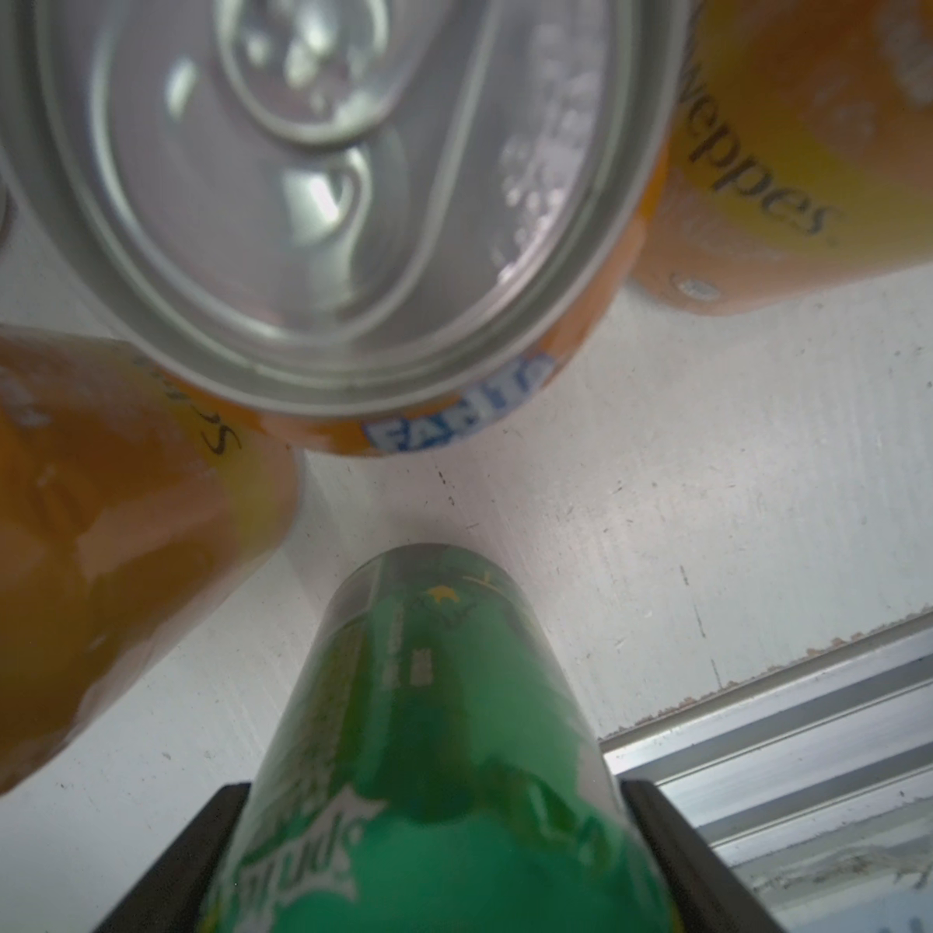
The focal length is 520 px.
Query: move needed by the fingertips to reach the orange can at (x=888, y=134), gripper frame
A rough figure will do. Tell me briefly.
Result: About 6 cm to the right, 10 cm up and 1 cm forward.
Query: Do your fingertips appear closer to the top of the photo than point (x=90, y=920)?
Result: Yes.
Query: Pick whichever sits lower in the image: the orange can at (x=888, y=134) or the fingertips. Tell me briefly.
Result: The fingertips are lower in the image.
